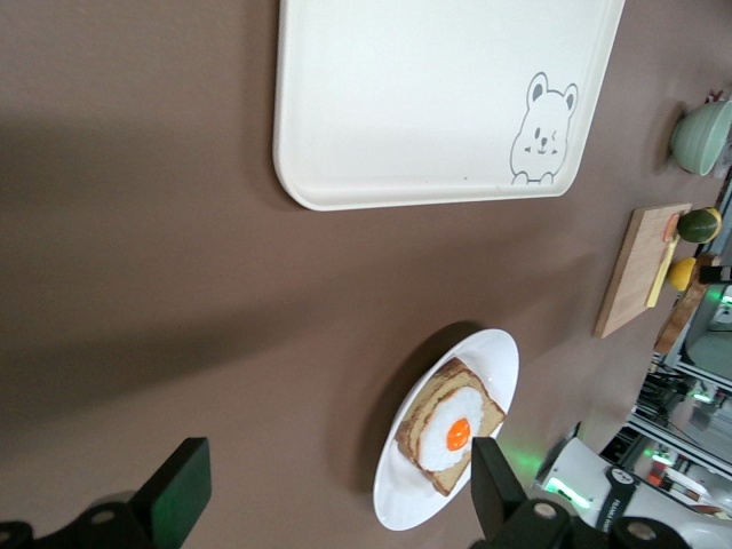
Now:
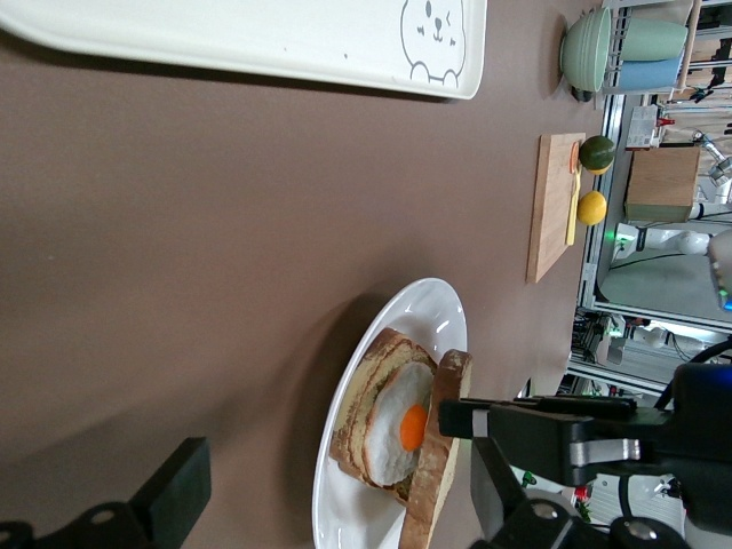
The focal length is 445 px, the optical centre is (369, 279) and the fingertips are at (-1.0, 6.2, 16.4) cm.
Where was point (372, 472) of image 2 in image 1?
[420, 458]
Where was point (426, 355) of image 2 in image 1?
[480, 383]
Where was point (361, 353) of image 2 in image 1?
[432, 372]
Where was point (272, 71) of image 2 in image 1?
[416, 201]
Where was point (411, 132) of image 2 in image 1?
[505, 222]
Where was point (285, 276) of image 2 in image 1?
[394, 318]
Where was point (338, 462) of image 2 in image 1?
[398, 443]
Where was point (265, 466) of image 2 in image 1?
[354, 434]
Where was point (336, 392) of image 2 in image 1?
[410, 397]
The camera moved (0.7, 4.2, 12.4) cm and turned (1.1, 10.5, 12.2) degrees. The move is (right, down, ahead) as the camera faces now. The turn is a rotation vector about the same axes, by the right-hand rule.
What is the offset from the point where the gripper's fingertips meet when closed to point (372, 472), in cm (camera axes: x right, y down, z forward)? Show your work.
Match in image 1: (420, 458)
Lens distortion: small
With the camera's turn undone = (420, 458) rotated by (-1.1, -10.5, -12.2) degrees = (376, 460)
Parallax in y = 460 - 472 = -12 px
Pixels from centre = 460 - 279 = 181 px
Depth = (focal length × move down - pixels from centre × move ahead) / parallax = (445 × 4.2 - 181 × 12.4) / (-12) = (1869 - 2244.4) / (-12) = -375.4 / (-12) = 31.3 cm
Right of the camera = (x - centre x) × depth / focal length = (372 - 369) × 31.3 / 445 = 0.2 cm
Down from the camera = (y - centre y) × depth / focal length = (472 - 279) × 31.3 / 445 = 13.6 cm
Offset = (right, down, depth) - fingertips = (0.2, 13.6, 31.3) - (-1.0, 6.2, 16.4) = (1.2, 7.4, 14.9) cm
Would closing now pinch that exact spot? no
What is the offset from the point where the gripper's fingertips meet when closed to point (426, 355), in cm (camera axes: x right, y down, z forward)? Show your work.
Match in image 1: (480, 383)
Lens distortion: small, but there's too little parallax to triangulate reliably
Depth by eye ≈ 35.5 cm
Right of the camera = (x - centre x) × depth / focal length = (426 - 369) × 35.5 / 445 = 4.5 cm
Down from the camera = (y - centre y) × depth / focal length = (355 - 279) × 35.5 / 445 = 6.1 cm
Offset = (right, down, depth) - fingertips = (4.5, 6.1, 35.5) - (-1.0, 6.2, 16.4) = (5.5, -0.1, 19.1) cm
Would closing now pinch that exact spot? no
